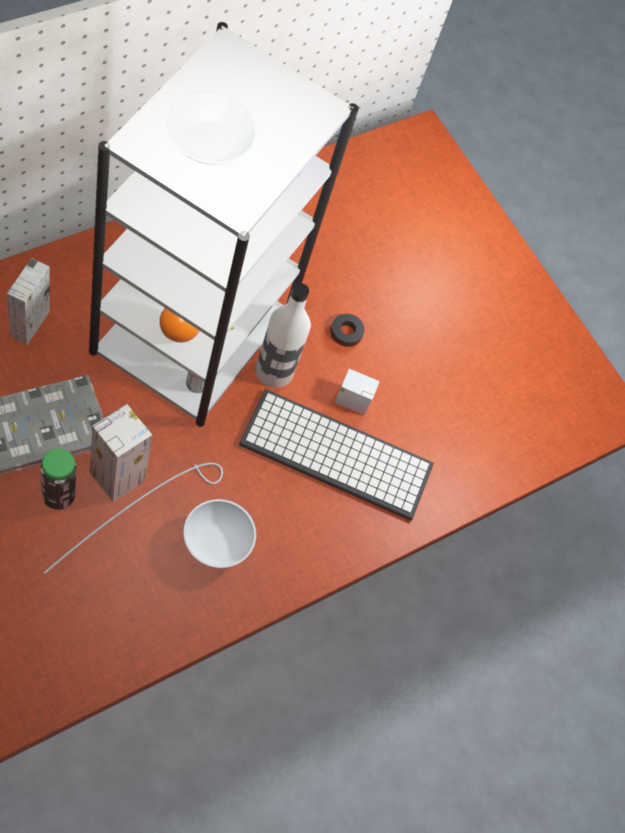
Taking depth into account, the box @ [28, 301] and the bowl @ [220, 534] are 0.55 m apart.
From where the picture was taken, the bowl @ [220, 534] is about 2.26 m away.
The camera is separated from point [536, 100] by 3.73 m.
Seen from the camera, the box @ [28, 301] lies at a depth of 2.24 m.
